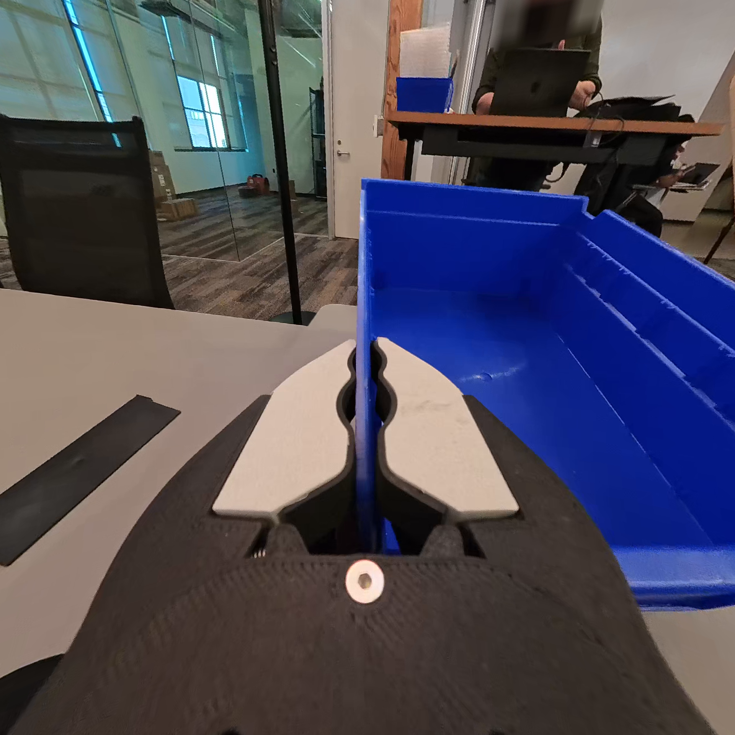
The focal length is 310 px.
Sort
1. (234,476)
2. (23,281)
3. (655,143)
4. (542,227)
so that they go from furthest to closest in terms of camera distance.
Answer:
(655,143) > (23,281) > (542,227) > (234,476)

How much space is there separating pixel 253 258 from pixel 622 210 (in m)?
3.858

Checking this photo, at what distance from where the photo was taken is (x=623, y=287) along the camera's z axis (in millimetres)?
232

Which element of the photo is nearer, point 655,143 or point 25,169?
point 25,169

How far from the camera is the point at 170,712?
0.037 meters

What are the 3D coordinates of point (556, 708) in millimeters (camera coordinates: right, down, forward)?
(23, 42, 38)

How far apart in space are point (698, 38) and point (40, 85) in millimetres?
7199

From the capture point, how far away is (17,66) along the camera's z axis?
11.721ft

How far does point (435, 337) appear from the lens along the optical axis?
0.938ft

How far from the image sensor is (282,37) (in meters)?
3.636

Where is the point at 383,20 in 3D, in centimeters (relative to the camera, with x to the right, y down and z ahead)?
(14.4, -314.3, 279.3)

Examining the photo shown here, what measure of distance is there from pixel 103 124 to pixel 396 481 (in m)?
1.036

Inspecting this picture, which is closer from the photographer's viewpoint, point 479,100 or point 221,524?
point 221,524

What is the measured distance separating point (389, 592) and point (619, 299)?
0.912 ft

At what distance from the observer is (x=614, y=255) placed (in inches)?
9.63

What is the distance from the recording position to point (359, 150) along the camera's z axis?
11.106 ft

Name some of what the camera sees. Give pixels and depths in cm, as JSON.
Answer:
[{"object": "standing desk", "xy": [557, 123], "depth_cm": 114.8}, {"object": "blue bin", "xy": [517, 246], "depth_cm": 30.8}]

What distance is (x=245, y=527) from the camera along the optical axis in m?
0.060
